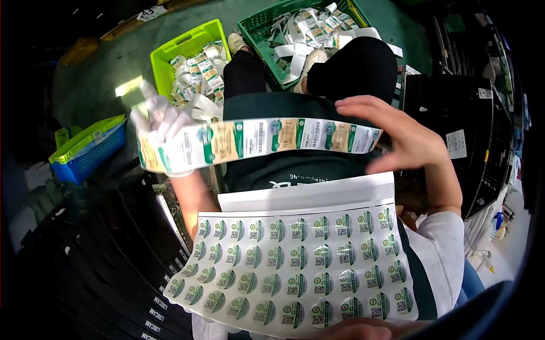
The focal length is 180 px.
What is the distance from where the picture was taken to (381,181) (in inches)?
5.78

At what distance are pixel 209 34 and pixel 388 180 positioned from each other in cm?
94.4

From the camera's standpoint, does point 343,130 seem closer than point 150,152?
No

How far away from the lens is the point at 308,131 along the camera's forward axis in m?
0.318

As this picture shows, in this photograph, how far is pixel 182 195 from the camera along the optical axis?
293 millimetres

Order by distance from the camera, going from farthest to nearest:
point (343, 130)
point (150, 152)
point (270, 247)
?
point (343, 130) > point (150, 152) > point (270, 247)

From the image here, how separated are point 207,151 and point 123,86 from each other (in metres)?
1.214

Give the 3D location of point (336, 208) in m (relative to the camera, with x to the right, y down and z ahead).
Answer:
(0.062, 0.036, 0.152)

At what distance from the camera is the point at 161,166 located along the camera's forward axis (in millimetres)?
220

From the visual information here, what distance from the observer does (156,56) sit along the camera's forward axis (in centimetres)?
60.4

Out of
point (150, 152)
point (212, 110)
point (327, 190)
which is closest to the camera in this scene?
point (327, 190)

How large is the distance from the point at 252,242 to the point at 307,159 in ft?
0.772

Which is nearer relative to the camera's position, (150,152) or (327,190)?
(327,190)

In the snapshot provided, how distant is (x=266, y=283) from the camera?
125 millimetres

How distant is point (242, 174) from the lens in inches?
15.56

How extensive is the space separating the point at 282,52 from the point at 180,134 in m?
0.767

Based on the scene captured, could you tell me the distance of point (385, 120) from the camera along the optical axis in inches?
6.56

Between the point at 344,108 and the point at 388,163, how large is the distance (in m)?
0.092

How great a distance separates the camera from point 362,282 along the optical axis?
10.0 cm

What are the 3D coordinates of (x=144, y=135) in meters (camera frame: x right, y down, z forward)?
(-0.171, -0.048, 0.190)

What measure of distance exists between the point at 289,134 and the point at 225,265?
23.7 cm

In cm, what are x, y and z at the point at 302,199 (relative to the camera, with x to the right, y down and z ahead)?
(3.4, 3.1, 18.3)
